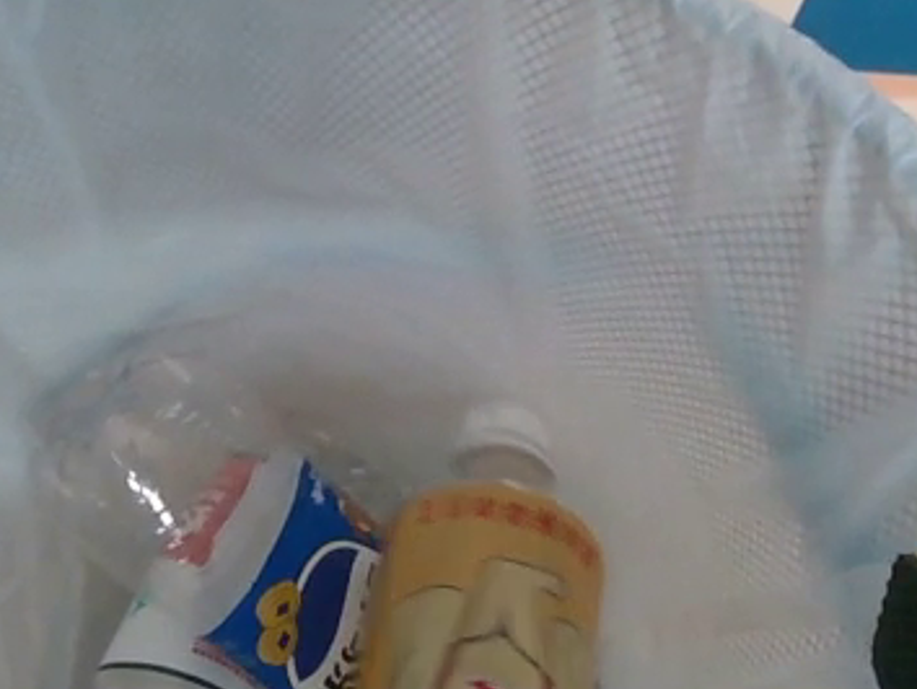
To line up with the gripper, should the blue-labelled bottle @ 224,607 travel right or left across the picture? right
Which horizontal direction in the frame should the gripper slide to get away from the white cap @ 475,646? left
To bring the white-and-blue bag @ 415,154 to the blue-labelled bottle @ 224,607, is the motion to the right or to the left in the image? left
which way does the white-and-blue bag @ 415,154 move in the image to get to the white cap @ 475,646, up or down? down
In the image, going from the white-and-blue bag @ 415,154 to the blue-labelled bottle @ 224,607, is the direction up or down? down
